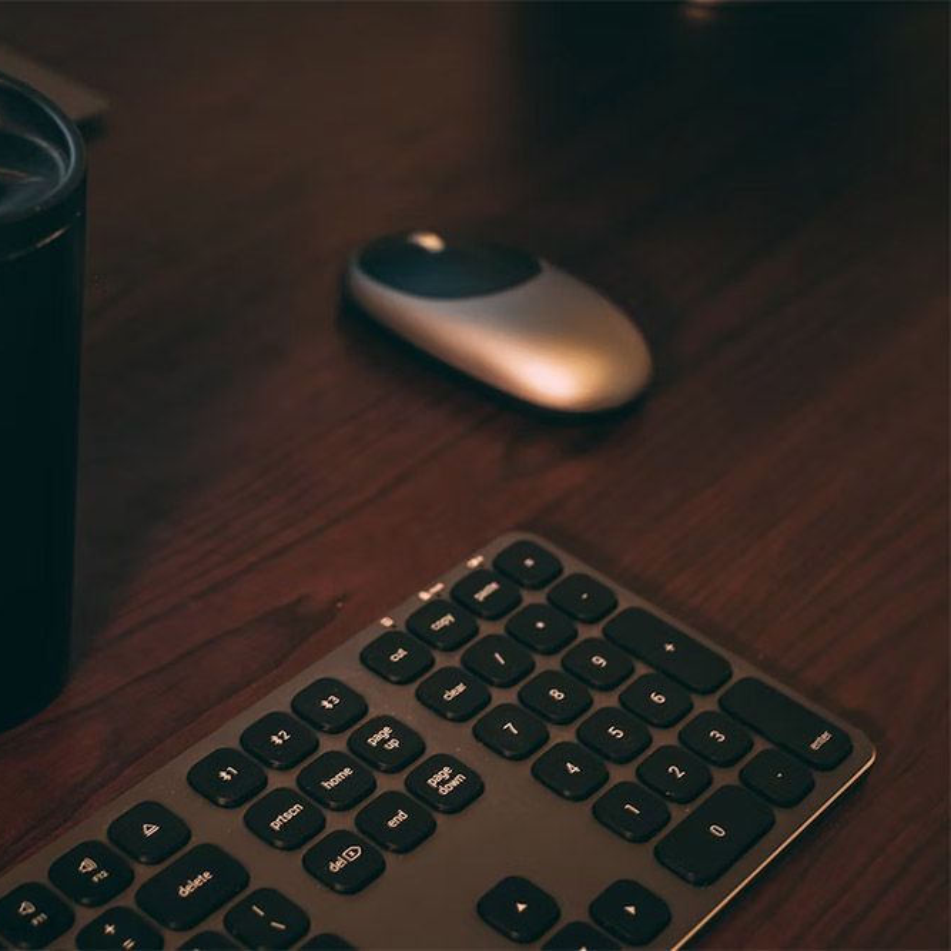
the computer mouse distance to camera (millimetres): 737
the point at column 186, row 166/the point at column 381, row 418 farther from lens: point at column 186, row 166
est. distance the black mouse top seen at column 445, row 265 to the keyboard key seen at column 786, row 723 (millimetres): 195
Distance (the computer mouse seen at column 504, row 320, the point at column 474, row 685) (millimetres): 149
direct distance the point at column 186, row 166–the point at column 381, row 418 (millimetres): 153
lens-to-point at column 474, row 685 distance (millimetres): 624
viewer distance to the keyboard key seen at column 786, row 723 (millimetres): 624
